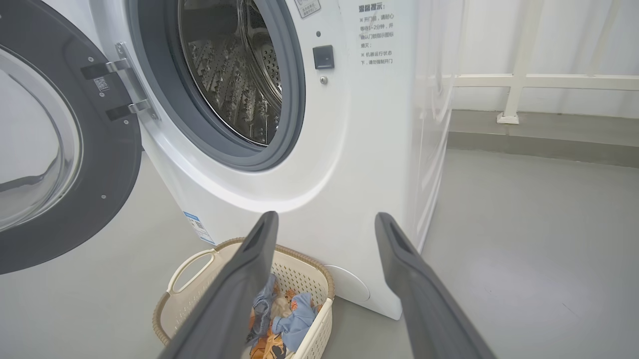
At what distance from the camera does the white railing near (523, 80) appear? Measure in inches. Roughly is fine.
34

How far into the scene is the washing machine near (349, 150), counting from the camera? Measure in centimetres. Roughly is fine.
29

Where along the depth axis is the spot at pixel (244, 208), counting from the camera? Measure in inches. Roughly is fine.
19

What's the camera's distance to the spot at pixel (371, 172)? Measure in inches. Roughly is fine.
11

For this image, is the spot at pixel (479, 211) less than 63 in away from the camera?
yep

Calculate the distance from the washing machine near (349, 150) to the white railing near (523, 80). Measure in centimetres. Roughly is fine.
99

